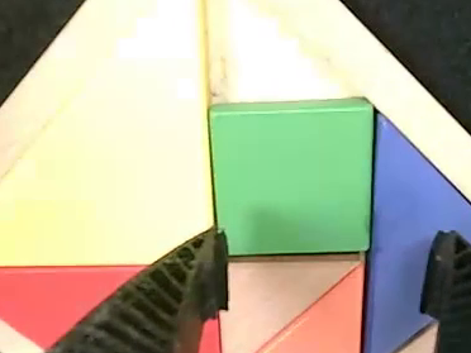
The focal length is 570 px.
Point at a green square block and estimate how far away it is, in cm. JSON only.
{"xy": [289, 173], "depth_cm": 13.6}
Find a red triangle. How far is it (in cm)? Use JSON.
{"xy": [38, 300], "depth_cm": 14.7}
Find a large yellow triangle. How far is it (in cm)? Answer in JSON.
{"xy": [114, 180], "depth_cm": 13.6}
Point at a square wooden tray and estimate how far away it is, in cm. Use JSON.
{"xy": [63, 66], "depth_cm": 12.7}
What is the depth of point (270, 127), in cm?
13.2
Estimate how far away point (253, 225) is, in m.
0.141
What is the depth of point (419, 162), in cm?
13.6
